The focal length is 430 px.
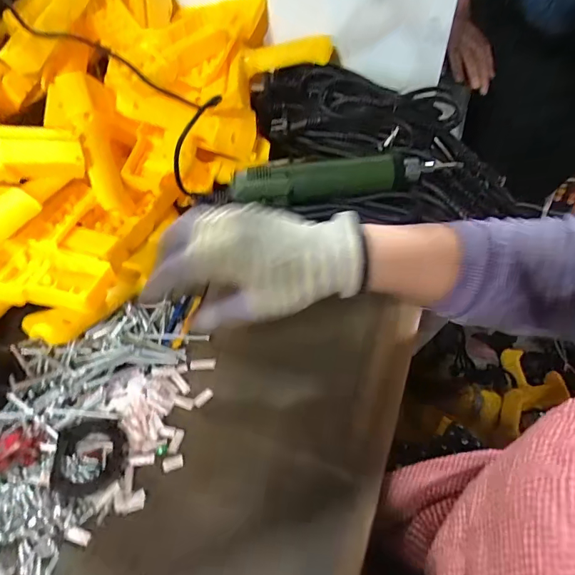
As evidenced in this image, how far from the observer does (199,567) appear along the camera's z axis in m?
0.29

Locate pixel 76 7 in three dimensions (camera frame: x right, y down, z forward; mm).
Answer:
(-230, -305, 470)

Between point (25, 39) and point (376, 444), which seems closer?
point (376, 444)

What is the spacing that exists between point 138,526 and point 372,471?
0.573 ft

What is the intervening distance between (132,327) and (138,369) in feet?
0.13

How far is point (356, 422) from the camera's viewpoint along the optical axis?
0.34 m

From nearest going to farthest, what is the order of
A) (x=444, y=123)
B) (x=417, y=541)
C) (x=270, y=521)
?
(x=270, y=521), (x=417, y=541), (x=444, y=123)

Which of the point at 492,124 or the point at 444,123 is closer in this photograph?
the point at 444,123

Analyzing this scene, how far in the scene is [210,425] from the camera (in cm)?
36.1

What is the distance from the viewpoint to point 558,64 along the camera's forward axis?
28.40 inches

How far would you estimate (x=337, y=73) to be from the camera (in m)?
0.48

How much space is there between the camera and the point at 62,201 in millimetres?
451

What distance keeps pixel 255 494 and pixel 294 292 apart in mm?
151

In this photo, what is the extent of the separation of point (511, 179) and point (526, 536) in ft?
2.87

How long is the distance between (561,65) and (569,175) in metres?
0.31

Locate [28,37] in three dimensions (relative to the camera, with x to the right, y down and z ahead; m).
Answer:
(-0.255, -0.246, 0.425)

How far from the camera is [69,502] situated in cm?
32.1

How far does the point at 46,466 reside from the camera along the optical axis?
0.34 m

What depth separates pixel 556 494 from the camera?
215mm

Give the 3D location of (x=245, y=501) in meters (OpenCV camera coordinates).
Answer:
(-0.031, 0.156, 0.315)

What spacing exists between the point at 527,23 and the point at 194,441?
0.80 m

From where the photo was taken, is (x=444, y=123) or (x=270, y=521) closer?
(x=270, y=521)

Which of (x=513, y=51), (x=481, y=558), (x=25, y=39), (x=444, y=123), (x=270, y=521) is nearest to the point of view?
(x=481, y=558)
